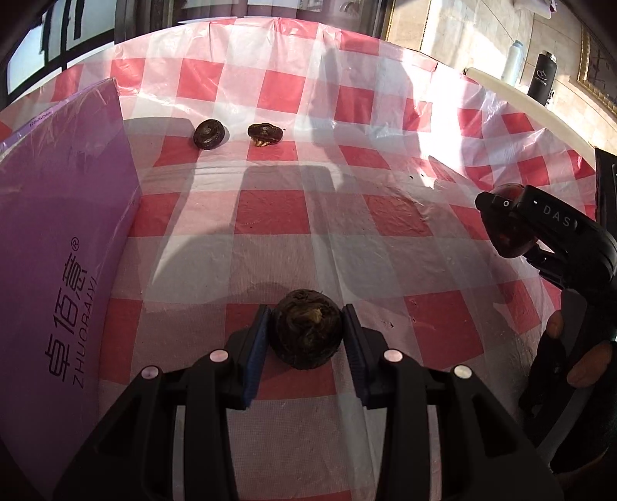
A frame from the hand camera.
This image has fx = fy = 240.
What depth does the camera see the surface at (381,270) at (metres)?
approximately 0.161 m

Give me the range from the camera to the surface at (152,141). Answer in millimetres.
approximately 224 mm

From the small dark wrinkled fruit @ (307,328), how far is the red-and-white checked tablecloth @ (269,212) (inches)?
approximately 4.4 in

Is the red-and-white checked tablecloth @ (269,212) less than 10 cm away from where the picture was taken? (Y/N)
N

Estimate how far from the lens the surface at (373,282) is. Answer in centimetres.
approximately 15.4 cm

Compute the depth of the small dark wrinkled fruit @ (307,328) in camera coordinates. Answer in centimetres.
approximately 9.9 cm

